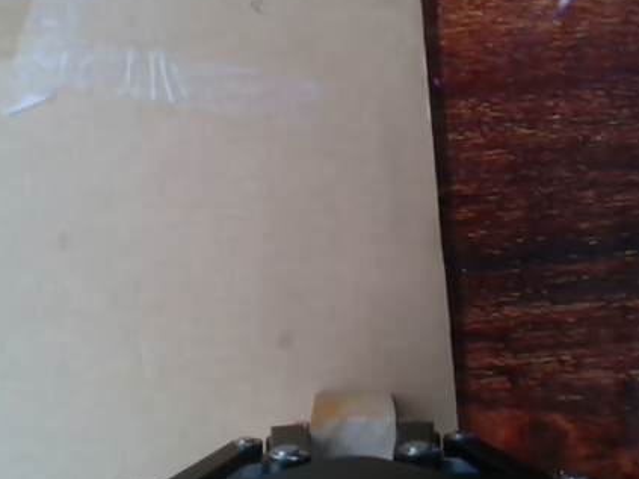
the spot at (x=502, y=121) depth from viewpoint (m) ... 0.269
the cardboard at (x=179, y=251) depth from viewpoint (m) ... 0.270
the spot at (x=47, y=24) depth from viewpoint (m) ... 0.268
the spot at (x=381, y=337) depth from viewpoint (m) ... 0.269
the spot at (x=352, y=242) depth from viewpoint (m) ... 0.268
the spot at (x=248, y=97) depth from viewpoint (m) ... 0.267
